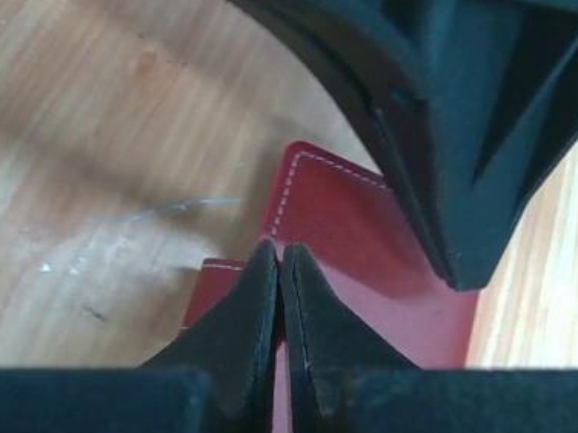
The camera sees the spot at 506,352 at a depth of 230mm.
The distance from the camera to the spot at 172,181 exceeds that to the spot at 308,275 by 71mm.
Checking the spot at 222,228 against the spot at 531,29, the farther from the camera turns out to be the spot at 222,228.
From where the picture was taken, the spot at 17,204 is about 168mm away.
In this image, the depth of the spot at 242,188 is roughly 197mm.
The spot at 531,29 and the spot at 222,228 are 99mm apart.
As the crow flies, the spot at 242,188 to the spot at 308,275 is 84mm.
